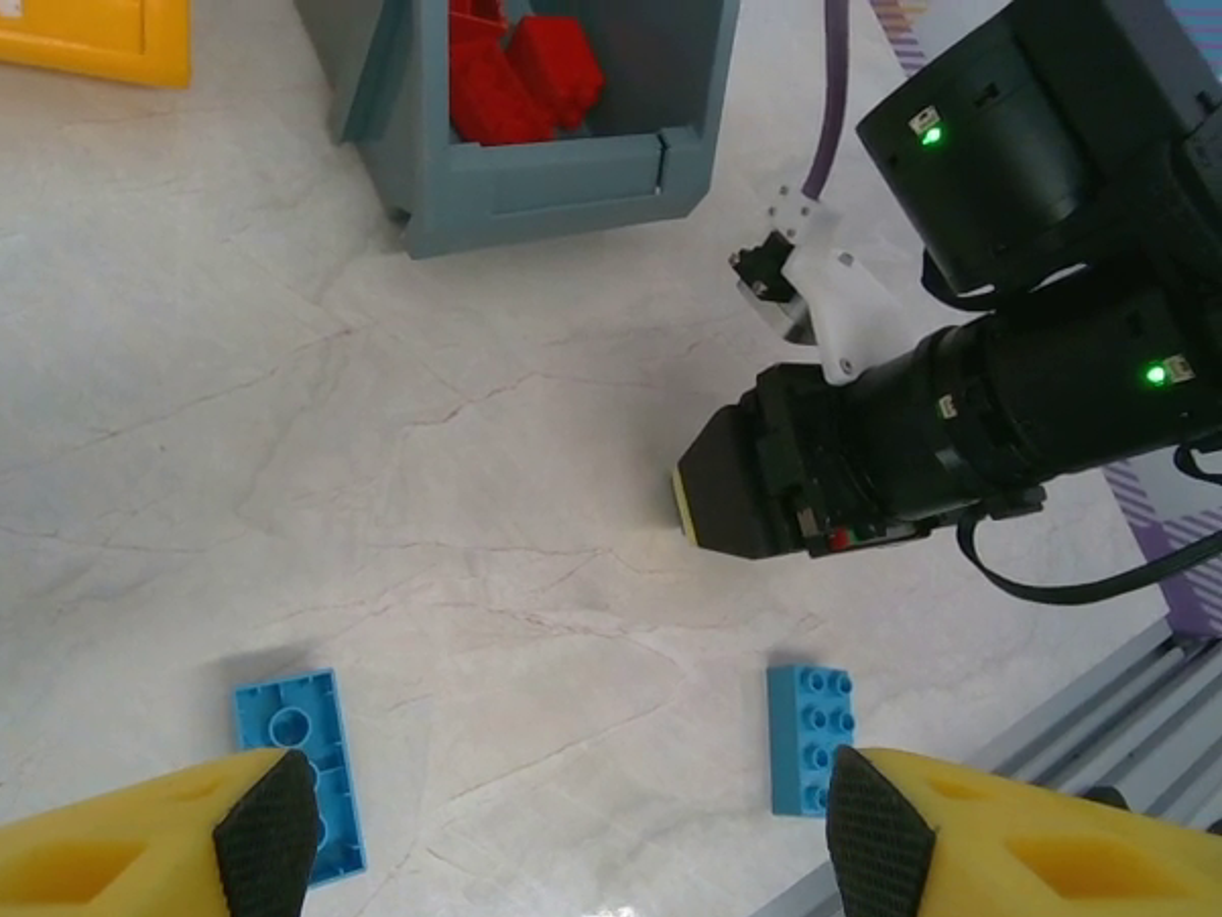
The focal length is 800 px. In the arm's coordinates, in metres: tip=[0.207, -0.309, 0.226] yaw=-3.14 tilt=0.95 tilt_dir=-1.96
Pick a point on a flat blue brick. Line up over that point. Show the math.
Flat blue brick: pixel (328, 737)
Spot straight below the gripper: (275, 813)
Offset right in the image ~ 0.010 m
Offset up in the image ~ 0.023 m
Image right, in the arm's axes = (cos(yaw), sin(yaw)) = (cos(-3.14), sin(-3.14)) = (-1.000, -0.002)
Image up, in the arm's axes = (-sin(yaw), cos(yaw)) = (0.002, -1.000)
Move = offset right * image right + offset up * image up = 0.010 * (-1.000, -0.002) + 0.023 * (0.002, -1.000) = (-0.010, -0.023) m
Goal = tip + move = (0.207, -0.309) + (-0.010, -0.023) = (0.197, -0.332) m
Length of the move = sqrt((-0.010)**2 + (-0.023)**2) = 0.025 m
Already lined up (within 0.02 m)? 0.025 >= 0.02, so no
